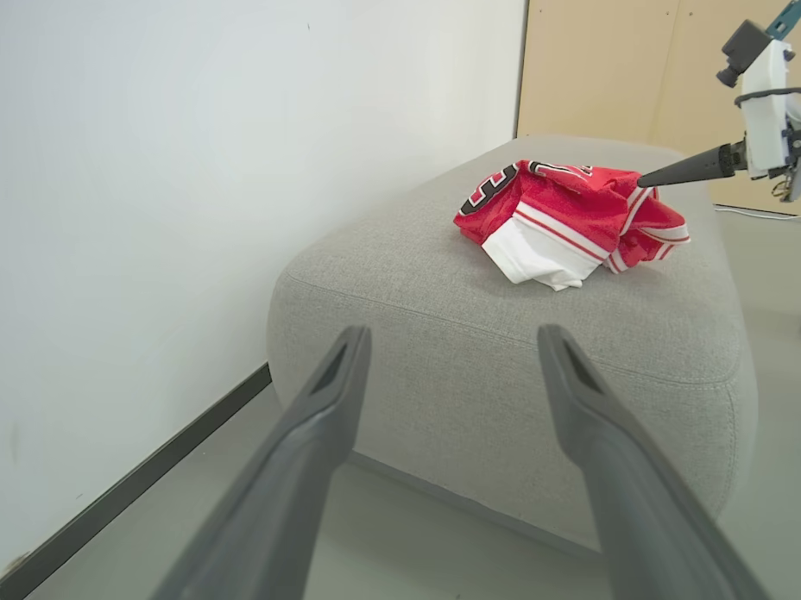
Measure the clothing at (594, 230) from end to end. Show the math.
Actual span: about 22.8 cm
Opposite edges: (456, 216), (688, 240)
Span in the image = sqrt((688 - 456)^2 + (240 - 216)^2) = 233 px
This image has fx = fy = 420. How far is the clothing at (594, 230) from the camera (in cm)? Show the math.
Distance = focal length * actual span / span in the image = 420 * 22.8 / 233 = 41.1 cm
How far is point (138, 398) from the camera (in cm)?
54.6
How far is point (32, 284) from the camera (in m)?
0.41
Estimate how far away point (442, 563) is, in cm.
50.0
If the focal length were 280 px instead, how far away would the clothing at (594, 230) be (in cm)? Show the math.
Distance = focal length * actual span / span in the image = 280 * 22.8 / 233 = 27.4 cm
